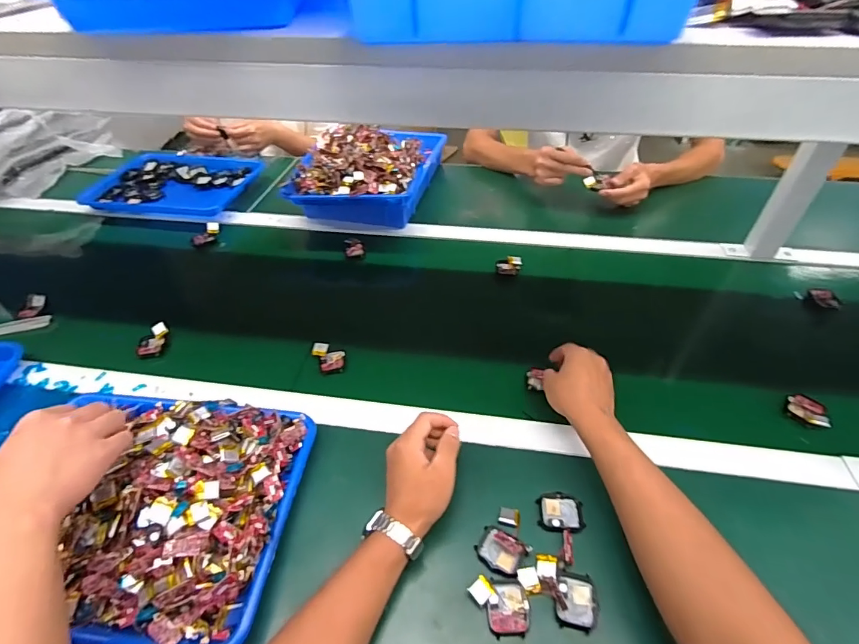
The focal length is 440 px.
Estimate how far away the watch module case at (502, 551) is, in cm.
44.6
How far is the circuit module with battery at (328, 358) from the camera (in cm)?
64.5
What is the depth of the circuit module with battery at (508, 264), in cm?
79.1
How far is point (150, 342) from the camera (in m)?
0.66
